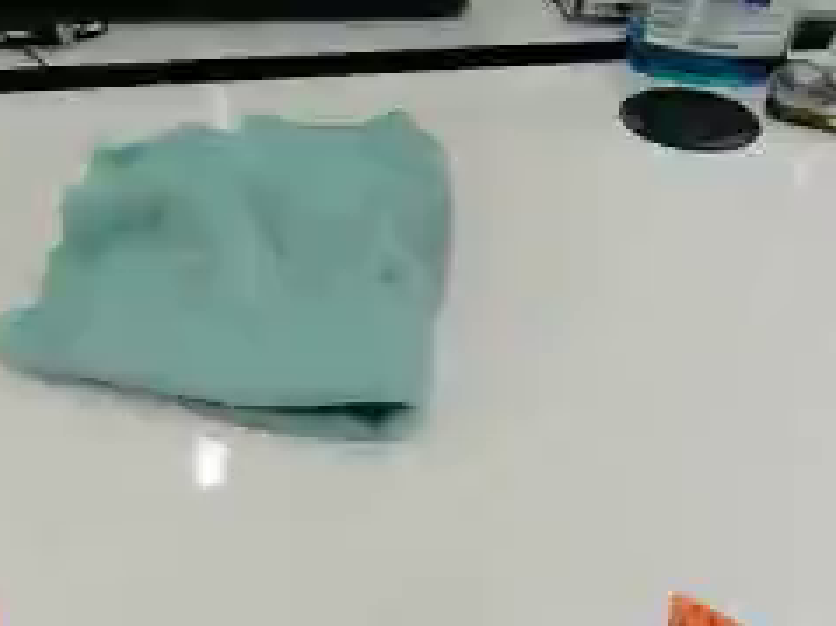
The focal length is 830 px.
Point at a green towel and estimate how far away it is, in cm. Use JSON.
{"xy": [246, 271], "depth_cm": 39.9}
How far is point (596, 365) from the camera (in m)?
0.386
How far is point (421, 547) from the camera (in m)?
0.311
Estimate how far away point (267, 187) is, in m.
0.463
